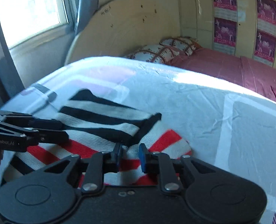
What's the as-the-crow-flies distance from the surface at x=29, y=88 to the pink bedspread located at x=228, y=68? Answer in centimeters. Round it. Say it as you would aloud.
=> One hundred forty-seven centimetres
Based on this photo, what's the distance between the surface at x=145, y=156 and the surface at x=231, y=105? Answer in centimeters. Round it. Say it as you would aloud.
=> Twenty-six centimetres
Camera-to-pink bedspread located at x=228, y=68 range? Answer in centimeters. Round it. Say it as you would aloud.
=> One hundred six centimetres
how far away is the surface at x=157, y=12 from the surface at x=52, y=93
Answer in centimeters. Round it. Say it as you would aloud.
=> One hundred fifty-six centimetres
